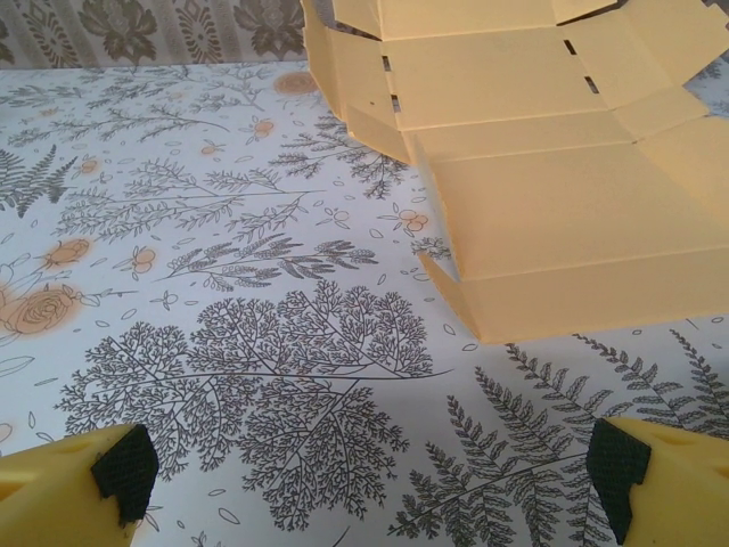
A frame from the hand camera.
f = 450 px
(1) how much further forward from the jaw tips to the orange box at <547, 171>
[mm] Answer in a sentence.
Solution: For the fingertips to be even with the orange box at <547, 171>, the arm must advance 194 mm.
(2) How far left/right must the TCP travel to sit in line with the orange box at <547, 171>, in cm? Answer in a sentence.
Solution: Compared with the fingertips, the orange box at <547, 171> sits off to the side by 10.7 cm to the right.
